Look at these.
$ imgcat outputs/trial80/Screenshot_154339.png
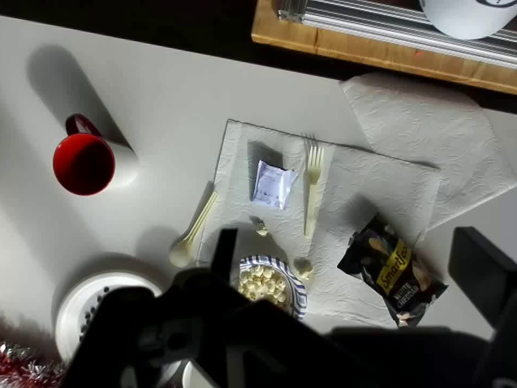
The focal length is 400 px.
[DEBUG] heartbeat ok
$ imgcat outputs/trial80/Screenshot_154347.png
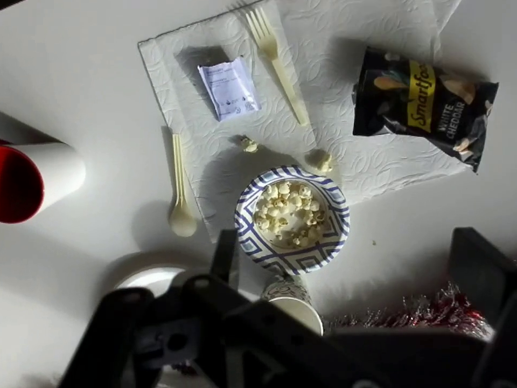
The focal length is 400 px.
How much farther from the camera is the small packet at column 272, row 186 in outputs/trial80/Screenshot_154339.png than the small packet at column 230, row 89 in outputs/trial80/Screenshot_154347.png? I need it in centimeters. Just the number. 14.3
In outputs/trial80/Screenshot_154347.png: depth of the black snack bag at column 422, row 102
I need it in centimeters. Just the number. 44.7
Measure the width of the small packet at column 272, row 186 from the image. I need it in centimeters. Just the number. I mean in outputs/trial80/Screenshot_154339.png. 5.8
